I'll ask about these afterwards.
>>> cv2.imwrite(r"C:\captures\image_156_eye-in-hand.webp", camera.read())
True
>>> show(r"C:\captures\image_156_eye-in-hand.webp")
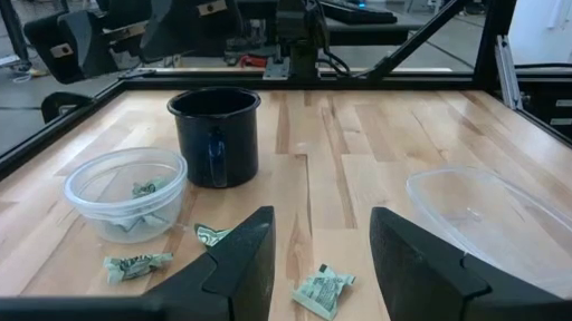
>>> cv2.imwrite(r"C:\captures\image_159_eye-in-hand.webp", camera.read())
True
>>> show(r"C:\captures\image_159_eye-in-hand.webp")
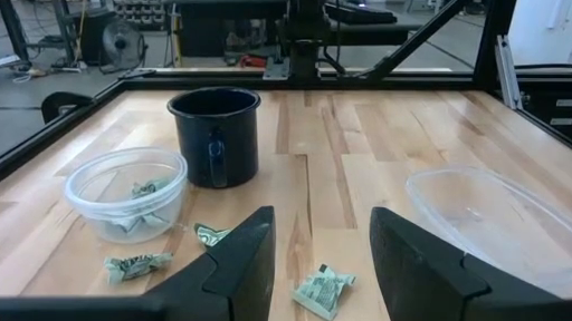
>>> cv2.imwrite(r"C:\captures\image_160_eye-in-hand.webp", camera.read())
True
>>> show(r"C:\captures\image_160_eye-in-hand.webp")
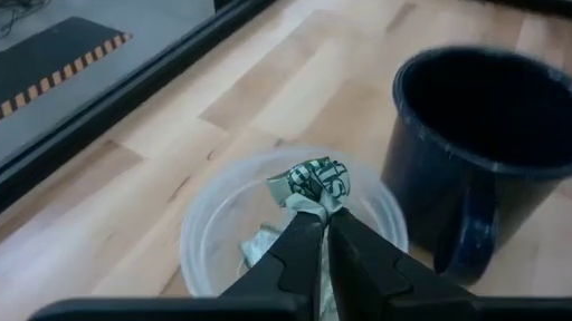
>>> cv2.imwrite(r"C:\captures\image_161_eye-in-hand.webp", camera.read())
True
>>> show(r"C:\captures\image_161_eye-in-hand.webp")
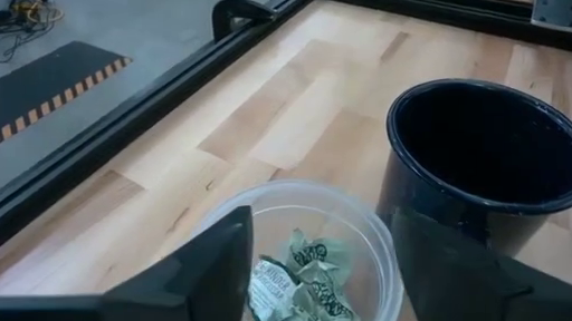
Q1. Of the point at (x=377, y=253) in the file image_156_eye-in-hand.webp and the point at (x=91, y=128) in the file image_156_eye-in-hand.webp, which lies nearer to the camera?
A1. the point at (x=377, y=253) in the file image_156_eye-in-hand.webp

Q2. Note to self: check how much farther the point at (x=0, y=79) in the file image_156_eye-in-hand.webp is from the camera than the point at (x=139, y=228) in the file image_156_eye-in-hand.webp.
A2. roughly 2.85 m

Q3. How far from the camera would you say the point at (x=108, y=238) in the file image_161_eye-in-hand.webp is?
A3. roughly 0.26 m

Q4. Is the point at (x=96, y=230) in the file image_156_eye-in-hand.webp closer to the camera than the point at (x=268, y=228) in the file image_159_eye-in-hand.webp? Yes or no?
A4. no

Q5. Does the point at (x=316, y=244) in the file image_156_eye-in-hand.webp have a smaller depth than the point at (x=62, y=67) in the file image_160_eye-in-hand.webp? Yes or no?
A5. yes

